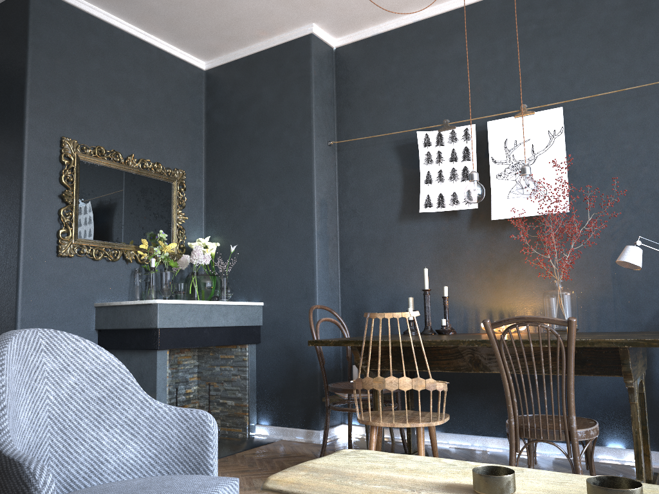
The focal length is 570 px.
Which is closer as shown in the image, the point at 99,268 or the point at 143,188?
the point at 99,268

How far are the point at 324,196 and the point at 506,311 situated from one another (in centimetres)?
152

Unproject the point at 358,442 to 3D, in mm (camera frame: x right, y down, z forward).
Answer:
(194, 1262, 3869)

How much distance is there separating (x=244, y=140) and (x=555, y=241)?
2.48 metres

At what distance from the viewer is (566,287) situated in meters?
3.41

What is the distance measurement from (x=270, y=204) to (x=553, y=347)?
8.02 ft

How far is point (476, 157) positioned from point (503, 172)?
0.27 m

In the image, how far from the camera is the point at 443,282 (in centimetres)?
382

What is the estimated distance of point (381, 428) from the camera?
2.71m

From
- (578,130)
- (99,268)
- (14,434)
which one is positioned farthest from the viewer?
(99,268)

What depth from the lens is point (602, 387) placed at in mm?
3256

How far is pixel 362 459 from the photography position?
1.09 meters

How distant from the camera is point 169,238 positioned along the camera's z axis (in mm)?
4316

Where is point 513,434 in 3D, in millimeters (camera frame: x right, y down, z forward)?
(694, 674, 2156)

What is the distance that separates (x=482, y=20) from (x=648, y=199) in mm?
1602

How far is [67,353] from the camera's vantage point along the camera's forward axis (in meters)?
1.48

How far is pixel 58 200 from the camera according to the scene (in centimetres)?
360

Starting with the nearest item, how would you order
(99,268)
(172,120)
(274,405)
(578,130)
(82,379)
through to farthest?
1. (82,379)
2. (578,130)
3. (99,268)
4. (274,405)
5. (172,120)

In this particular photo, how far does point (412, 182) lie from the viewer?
4016mm

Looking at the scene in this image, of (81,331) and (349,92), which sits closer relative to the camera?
(81,331)

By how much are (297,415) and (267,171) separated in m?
1.82

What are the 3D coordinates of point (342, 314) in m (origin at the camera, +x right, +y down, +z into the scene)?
(0.10, 0.44, 4.23)

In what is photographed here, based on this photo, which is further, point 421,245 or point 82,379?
point 421,245
